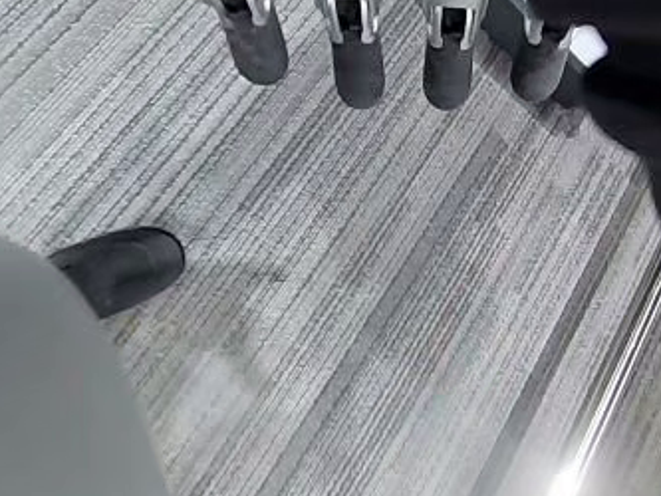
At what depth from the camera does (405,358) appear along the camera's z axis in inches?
25.10

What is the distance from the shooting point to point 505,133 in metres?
0.677

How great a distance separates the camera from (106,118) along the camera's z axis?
0.578m

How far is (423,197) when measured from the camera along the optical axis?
64.8 centimetres

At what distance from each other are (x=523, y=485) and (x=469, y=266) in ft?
0.790

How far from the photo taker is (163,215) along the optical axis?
0.587 m

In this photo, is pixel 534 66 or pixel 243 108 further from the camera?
pixel 243 108

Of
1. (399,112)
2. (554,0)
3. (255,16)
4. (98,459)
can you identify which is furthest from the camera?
(399,112)

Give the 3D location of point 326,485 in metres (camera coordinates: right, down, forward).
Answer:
(0.000, 0.221, 0.616)

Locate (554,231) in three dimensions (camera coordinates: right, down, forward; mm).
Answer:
(259, -18, 690)

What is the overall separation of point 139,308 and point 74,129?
162 millimetres

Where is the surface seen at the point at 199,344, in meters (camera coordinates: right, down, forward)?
(-0.111, 0.083, 0.591)

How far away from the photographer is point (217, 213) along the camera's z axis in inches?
23.52

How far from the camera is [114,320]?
1.887 ft

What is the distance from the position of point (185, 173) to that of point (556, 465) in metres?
0.495

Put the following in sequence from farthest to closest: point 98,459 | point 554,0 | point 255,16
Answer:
point 98,459 → point 255,16 → point 554,0

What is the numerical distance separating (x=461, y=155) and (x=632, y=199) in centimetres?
24.5

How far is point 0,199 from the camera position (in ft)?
1.835

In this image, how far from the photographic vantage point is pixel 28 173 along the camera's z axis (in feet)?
1.851

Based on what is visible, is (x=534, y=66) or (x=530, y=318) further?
(x=530, y=318)

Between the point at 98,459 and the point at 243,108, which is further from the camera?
the point at 243,108

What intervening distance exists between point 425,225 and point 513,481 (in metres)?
0.289

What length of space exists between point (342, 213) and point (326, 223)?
0.062 ft
